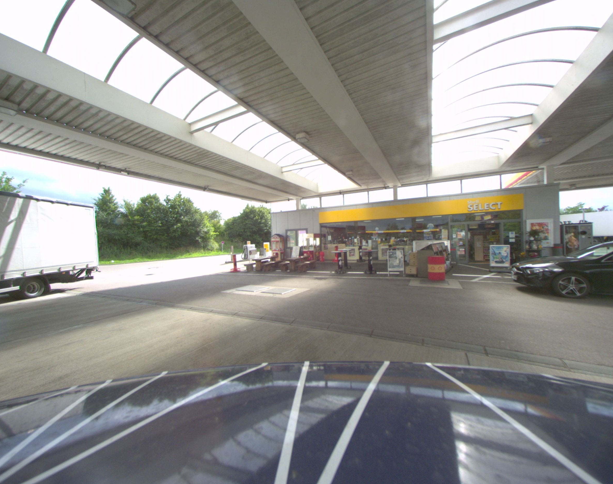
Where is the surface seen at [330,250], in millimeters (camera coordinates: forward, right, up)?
(17142, 1752, -596)

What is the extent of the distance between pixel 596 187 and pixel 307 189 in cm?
2176

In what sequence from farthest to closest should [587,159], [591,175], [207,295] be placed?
1. [591,175]
2. [587,159]
3. [207,295]

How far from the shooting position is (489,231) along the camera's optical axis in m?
17.4

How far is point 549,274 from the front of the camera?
612cm

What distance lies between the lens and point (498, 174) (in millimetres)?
12817

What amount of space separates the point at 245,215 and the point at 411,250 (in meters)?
32.3

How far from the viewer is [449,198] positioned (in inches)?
534

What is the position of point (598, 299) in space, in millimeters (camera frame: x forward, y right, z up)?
(6141, 7608, -1498)

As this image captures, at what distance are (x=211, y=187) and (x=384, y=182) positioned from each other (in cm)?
1005

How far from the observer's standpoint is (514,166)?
11.5 meters

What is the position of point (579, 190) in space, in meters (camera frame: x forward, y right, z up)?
(18.16, 20.96, 3.92)

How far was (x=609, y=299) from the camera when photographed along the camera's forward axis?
560 cm

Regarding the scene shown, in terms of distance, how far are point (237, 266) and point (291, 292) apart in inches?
437

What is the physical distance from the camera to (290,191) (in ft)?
51.6

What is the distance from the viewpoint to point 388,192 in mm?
15481

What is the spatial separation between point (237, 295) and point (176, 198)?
29.4m

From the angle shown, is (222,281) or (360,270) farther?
(360,270)

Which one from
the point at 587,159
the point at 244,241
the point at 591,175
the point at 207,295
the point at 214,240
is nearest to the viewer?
the point at 207,295

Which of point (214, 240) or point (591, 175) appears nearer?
point (591, 175)

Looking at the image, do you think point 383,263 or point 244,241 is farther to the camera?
point 244,241

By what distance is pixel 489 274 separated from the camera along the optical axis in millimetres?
10308

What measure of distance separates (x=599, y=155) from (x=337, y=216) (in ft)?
40.8
